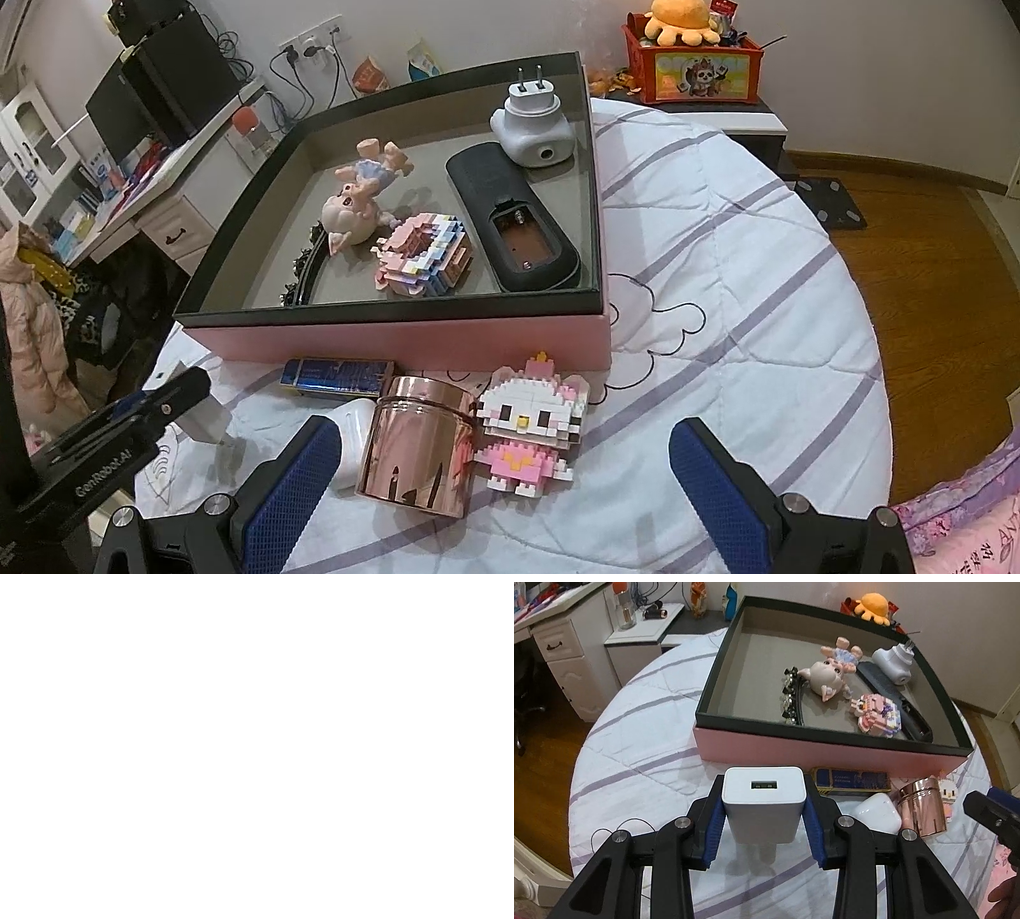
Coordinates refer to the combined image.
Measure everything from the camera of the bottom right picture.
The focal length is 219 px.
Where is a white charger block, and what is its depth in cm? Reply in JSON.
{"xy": [764, 807], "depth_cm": 9.6}
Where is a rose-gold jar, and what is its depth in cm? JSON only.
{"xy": [922, 807], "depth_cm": 13.8}
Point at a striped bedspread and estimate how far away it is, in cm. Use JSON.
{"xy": [643, 747], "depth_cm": 18.1}
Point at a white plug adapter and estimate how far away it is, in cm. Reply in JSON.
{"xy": [894, 662], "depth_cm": 26.1}
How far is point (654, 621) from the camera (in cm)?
86.1
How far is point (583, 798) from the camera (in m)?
0.139
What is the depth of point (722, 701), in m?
0.220
